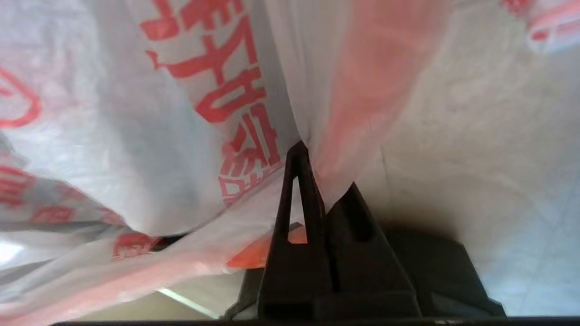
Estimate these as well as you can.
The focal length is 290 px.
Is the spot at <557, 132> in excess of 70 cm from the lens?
No.
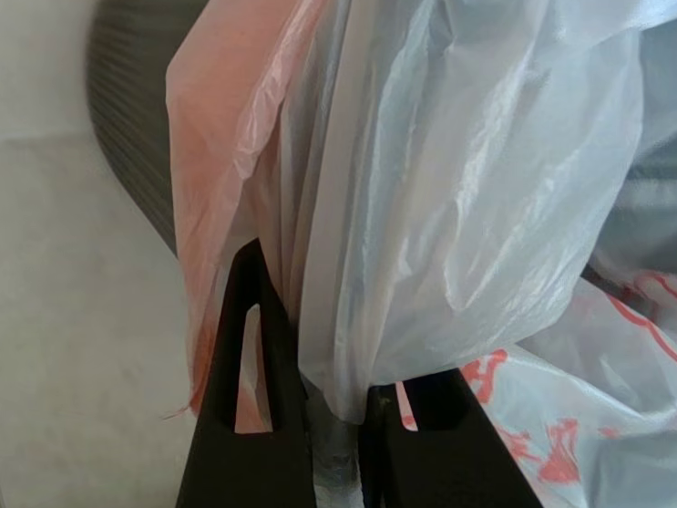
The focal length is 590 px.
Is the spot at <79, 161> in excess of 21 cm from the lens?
Yes.
